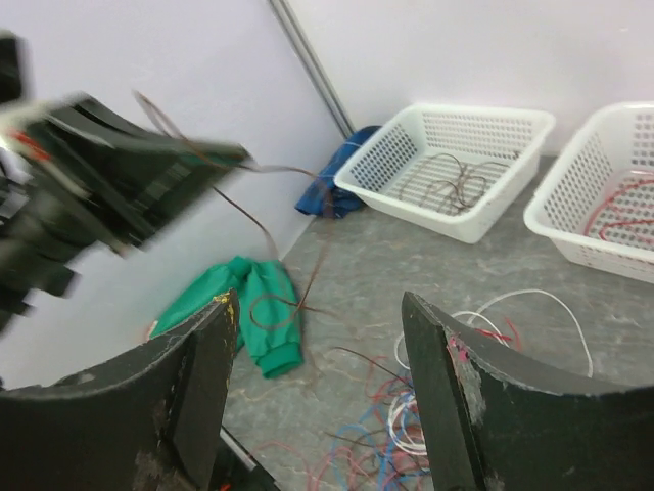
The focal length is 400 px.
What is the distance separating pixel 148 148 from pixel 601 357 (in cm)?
52.8

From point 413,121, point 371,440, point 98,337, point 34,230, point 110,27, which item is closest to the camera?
point 34,230

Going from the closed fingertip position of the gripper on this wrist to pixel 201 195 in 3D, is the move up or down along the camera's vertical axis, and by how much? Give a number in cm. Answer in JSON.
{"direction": "up", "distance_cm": 5.5}

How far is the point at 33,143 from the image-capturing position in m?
0.230

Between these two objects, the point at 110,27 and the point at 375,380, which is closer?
the point at 375,380

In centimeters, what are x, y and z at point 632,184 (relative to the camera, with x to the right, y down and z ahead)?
(45.9, -9.2, 59.0)

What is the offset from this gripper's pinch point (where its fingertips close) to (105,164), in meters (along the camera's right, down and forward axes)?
(-0.137, -0.073, 0.103)

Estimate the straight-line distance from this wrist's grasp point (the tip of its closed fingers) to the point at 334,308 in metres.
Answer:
0.592

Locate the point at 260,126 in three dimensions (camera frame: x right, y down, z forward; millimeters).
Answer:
(-147, -271, 900)

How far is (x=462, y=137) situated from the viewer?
0.807 m

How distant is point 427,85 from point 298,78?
30.8 centimetres

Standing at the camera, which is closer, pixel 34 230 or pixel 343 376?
pixel 34 230

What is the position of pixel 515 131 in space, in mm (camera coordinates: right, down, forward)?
(337, -203, 702)

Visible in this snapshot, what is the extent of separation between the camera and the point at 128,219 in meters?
0.260

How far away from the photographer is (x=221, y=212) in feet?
2.887

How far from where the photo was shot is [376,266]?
75.3 cm

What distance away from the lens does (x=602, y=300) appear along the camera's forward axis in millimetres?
511

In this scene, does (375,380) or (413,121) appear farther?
(413,121)

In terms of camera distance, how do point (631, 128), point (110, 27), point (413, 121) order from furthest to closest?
point (413, 121) → point (110, 27) → point (631, 128)

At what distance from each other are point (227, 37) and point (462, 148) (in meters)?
0.534

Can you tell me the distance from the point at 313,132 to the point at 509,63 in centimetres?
47.4

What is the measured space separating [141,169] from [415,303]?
0.673ft

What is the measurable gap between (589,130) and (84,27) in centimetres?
81.2

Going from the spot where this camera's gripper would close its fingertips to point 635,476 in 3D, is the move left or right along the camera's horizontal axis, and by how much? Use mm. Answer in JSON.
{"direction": "right", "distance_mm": 36}

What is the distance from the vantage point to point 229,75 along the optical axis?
2.724ft

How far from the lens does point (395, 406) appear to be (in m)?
0.554

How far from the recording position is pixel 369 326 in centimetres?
66.9
